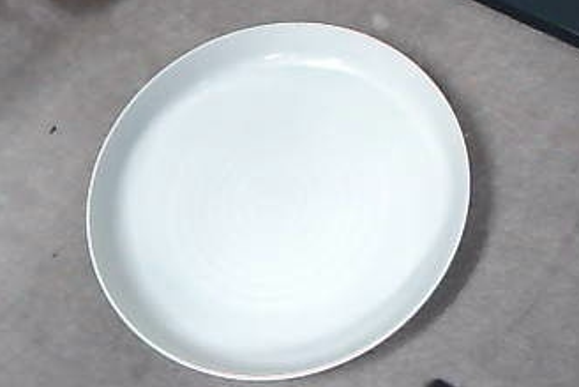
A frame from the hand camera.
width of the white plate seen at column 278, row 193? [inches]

7.3 inches

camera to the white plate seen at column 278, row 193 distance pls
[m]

0.393 metres

